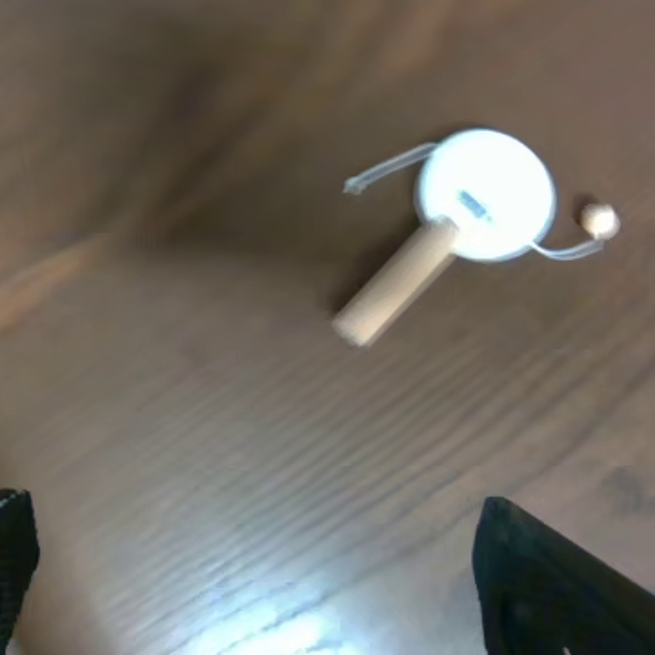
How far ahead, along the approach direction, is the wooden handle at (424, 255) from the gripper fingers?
5.8 inches or so.
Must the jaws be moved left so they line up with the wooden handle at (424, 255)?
No
